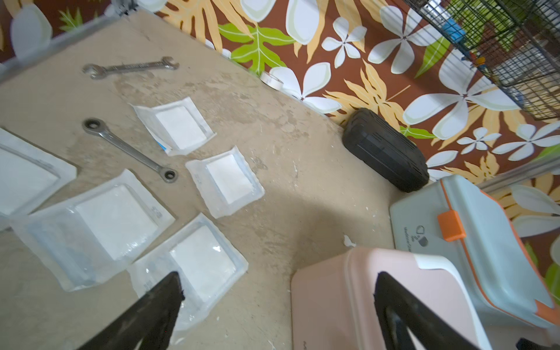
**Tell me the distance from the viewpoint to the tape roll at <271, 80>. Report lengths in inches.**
Approximately 19.8 in.

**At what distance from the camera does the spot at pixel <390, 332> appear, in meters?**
It's roughly 0.083 m from the lens.

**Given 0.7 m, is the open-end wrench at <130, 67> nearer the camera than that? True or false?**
True.

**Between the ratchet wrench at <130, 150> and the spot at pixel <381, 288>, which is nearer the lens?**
The spot at pixel <381, 288> is nearer the lens.

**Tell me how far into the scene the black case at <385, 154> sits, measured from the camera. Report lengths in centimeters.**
Looks like 49.7 cm.

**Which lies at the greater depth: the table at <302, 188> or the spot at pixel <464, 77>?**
The spot at pixel <464, 77> lies farther out.

